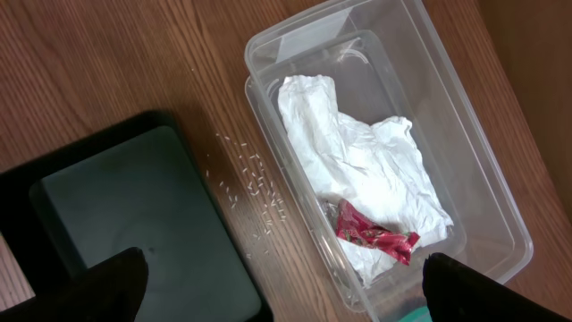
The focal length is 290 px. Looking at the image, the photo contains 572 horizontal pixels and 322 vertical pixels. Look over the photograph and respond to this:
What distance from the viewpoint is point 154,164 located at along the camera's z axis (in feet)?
1.09

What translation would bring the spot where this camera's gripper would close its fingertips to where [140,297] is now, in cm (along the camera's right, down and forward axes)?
(-4.6, 1.0, -0.2)

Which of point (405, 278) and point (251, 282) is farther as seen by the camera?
point (405, 278)

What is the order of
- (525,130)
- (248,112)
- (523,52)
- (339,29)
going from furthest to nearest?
(525,130)
(523,52)
(248,112)
(339,29)

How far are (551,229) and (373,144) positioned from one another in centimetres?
31.7

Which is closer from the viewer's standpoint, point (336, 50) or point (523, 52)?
point (336, 50)

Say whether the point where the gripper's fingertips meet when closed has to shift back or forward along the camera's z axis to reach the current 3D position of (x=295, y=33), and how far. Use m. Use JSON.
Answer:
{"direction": "forward", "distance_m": 0.182}

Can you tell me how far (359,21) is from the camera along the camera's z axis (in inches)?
13.43

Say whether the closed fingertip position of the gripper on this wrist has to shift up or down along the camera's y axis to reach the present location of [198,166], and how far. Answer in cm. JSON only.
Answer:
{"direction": "up", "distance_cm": 2.8}

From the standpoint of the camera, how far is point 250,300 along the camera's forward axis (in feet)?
1.13

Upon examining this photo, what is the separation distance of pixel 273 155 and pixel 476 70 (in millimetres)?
321

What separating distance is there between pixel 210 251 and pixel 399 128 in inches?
10.89

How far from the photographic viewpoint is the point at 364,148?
1.153 feet

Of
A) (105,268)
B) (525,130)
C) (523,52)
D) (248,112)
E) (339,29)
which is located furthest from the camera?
(525,130)

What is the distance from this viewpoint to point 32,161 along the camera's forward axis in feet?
0.98

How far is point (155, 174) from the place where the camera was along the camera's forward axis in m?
0.33

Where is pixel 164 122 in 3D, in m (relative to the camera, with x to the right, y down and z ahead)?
(-0.142, -0.045, 0.336)

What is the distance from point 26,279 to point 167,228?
0.13 metres

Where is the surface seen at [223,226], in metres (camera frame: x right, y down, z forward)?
(-0.075, 0.076, 0.344)

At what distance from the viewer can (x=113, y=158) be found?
32.6 centimetres

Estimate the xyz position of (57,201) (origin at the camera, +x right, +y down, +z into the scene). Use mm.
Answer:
(-252, 44, 316)

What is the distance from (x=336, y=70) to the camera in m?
0.37

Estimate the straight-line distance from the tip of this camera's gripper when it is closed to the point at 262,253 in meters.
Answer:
0.27

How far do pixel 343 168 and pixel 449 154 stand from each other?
0.13 m

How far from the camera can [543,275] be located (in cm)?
41.8

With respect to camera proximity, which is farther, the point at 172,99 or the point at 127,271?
the point at 172,99

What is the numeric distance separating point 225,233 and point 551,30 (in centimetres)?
46.8
